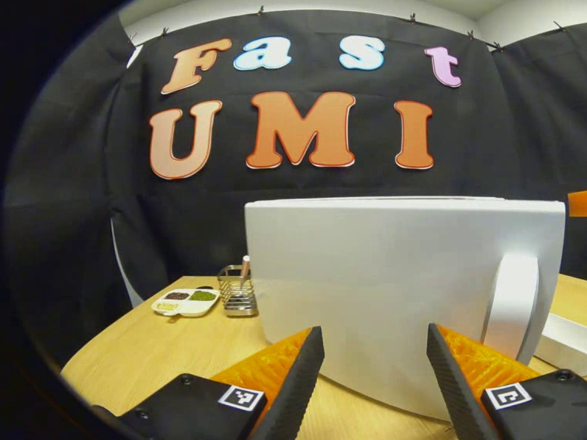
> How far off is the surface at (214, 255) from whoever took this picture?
Somewhere near 34.3 in.
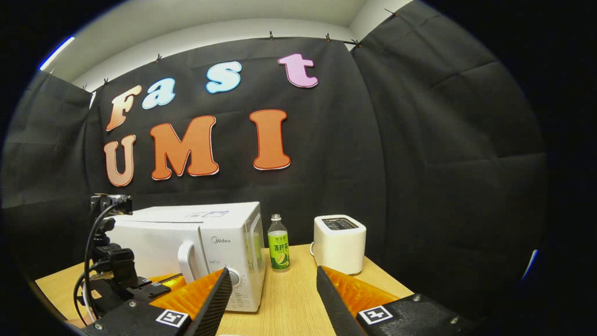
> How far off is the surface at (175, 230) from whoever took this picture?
Somewhere near 9.8 in.
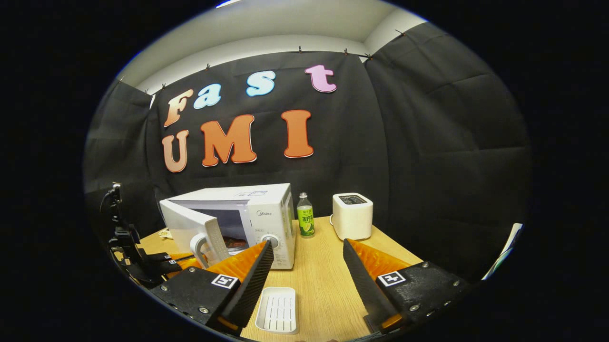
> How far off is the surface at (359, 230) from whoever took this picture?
Somewhere near 17.9 in.
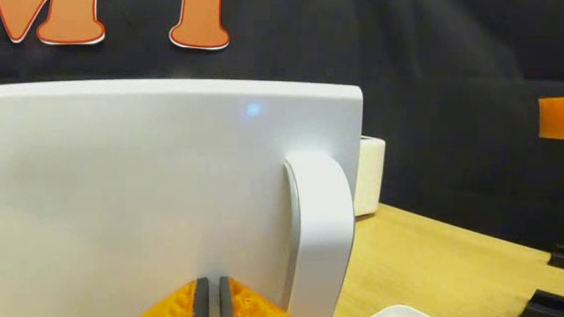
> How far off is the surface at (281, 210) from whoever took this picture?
Somewhere near 5.6 in.
